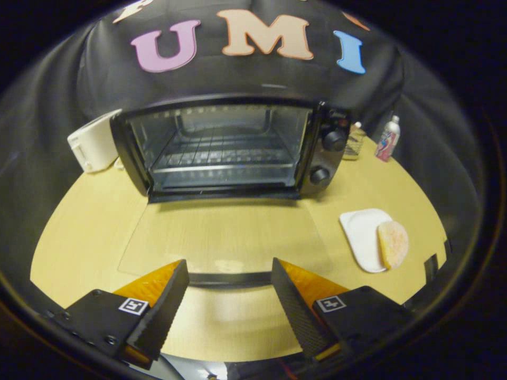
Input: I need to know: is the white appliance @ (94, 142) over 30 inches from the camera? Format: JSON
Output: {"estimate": false}
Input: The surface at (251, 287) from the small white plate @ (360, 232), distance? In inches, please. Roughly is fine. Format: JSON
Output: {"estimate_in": 8}
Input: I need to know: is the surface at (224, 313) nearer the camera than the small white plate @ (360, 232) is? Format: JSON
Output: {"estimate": true}
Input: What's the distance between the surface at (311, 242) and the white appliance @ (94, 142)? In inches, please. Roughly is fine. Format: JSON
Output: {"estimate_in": 22}
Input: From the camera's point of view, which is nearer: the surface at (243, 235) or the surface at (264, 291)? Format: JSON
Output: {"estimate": "surface at (264, 291)"}
